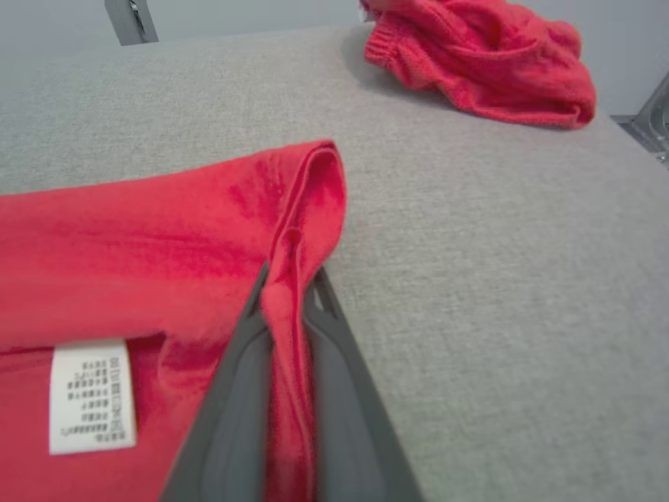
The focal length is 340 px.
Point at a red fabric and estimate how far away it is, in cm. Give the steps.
Pixel: (475, 49)
Opposite edges: (366, 46), (586, 69)
Size in pixels = sqrt((586 - 366)^2 + (69 - 46)^2) = 221 px
Real size ≈ 13.0 cm
Distance = focal length * real size / size in pixels = 340 * 13.0 / 221 = 20.0 cm
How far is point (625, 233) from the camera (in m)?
0.151
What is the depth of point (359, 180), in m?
0.170
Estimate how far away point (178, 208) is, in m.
0.133
